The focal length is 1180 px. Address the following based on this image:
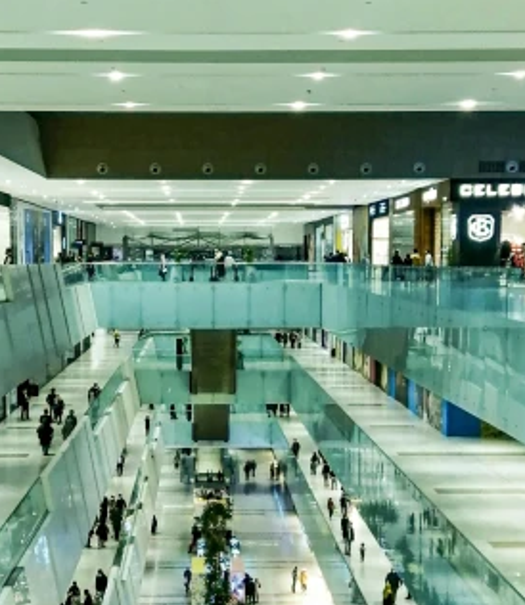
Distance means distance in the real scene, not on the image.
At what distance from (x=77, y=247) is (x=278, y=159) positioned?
40533 mm

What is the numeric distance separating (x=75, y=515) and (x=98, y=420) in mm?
4348

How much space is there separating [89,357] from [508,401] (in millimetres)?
43765

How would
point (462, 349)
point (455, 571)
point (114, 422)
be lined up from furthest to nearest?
point (114, 422) → point (462, 349) → point (455, 571)

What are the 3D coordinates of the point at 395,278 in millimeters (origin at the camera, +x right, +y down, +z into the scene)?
(2860, -499, 25786)

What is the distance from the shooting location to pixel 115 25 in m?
14.1

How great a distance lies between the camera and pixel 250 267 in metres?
33.1

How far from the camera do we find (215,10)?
13227 millimetres

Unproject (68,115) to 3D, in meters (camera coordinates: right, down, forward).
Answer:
(-4.98, -4.75, 30.53)

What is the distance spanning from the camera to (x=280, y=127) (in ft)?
95.9

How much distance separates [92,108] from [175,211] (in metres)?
30.2

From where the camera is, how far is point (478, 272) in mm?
18492

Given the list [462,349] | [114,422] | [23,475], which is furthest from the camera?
[114,422]

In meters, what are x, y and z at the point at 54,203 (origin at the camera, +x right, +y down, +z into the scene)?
(-8.69, -4.10, 49.58)

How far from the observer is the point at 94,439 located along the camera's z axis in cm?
2610

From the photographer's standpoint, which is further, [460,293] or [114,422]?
[114,422]

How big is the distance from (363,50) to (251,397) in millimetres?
25678

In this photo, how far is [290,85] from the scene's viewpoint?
20.0m

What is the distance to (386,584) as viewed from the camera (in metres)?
26.1

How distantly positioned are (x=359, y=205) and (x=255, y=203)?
4.57 meters

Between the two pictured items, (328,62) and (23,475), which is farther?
(23,475)

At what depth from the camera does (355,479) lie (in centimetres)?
2655

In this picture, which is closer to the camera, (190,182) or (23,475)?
(23,475)
